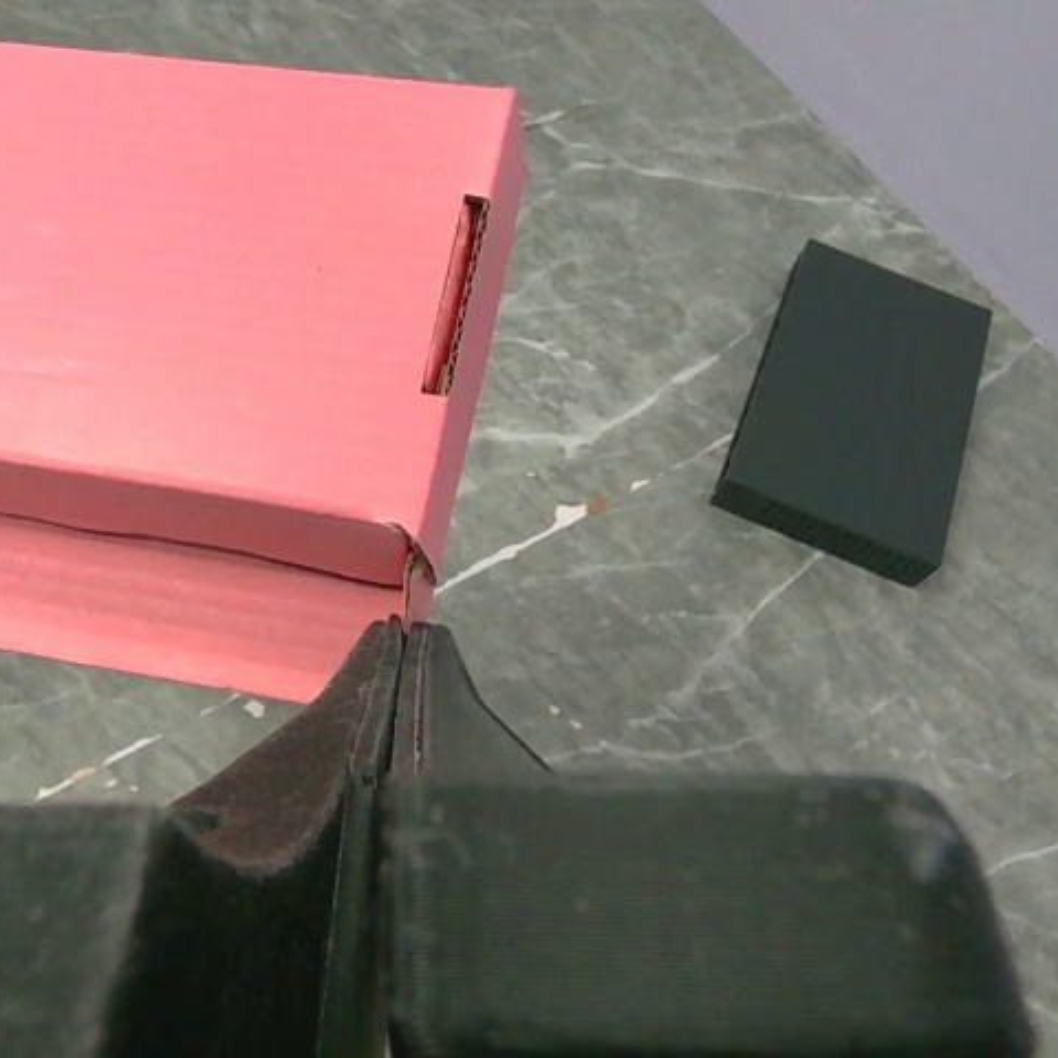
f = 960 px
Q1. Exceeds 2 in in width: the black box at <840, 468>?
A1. yes

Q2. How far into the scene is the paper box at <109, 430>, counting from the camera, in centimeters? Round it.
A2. 14 cm.

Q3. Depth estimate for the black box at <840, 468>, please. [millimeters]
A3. 433 mm or so.

